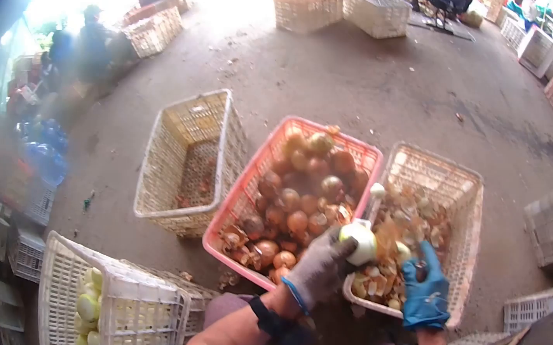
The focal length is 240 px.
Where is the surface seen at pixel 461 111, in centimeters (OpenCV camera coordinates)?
(105.2, -39.5, 105.7)

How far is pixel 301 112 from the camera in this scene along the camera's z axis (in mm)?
1158

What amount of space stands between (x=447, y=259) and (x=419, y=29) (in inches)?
76.44

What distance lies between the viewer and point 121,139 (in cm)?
136.4

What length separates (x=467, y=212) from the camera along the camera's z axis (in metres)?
0.620

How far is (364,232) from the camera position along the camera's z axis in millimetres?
351

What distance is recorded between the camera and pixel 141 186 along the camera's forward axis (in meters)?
0.770

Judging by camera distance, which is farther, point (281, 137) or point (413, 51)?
point (413, 51)

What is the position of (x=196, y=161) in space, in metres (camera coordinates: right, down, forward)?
(-0.380, -0.055, 1.094)

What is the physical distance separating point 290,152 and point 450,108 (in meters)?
1.008

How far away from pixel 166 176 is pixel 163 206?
13.0 centimetres

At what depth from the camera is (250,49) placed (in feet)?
5.060

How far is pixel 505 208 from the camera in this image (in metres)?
0.739

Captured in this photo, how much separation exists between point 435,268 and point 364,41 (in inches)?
64.01

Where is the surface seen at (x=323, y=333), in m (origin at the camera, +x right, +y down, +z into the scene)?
(0.143, 0.559, 0.680)

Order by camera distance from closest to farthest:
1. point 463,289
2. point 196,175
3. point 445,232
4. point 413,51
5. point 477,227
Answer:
point 463,289 → point 477,227 → point 445,232 → point 196,175 → point 413,51

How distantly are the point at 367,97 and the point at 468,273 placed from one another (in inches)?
39.13

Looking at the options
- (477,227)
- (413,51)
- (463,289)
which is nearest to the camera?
(463,289)

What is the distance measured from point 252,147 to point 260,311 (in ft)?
2.834

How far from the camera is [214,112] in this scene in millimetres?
993

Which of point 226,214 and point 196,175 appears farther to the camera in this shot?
point 196,175

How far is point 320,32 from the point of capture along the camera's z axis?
1.518m

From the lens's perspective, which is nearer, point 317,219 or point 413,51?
point 317,219
